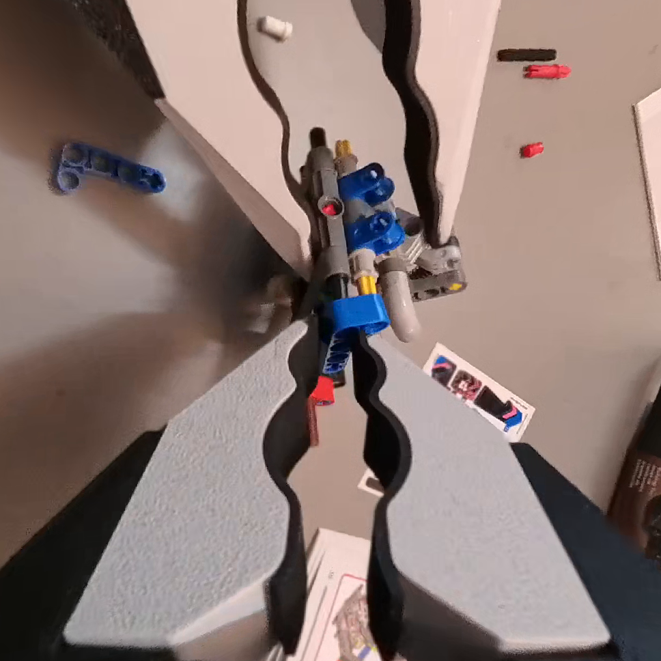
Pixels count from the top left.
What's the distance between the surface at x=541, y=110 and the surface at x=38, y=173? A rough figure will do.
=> The distance is about 9 inches.
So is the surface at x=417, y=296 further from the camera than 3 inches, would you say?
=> Yes
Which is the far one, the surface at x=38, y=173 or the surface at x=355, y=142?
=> The surface at x=355, y=142, I'd say.
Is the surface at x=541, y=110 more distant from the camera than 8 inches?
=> Yes
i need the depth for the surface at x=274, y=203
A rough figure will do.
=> Close to 5 inches.
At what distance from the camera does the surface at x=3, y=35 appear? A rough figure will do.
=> About 7 inches.
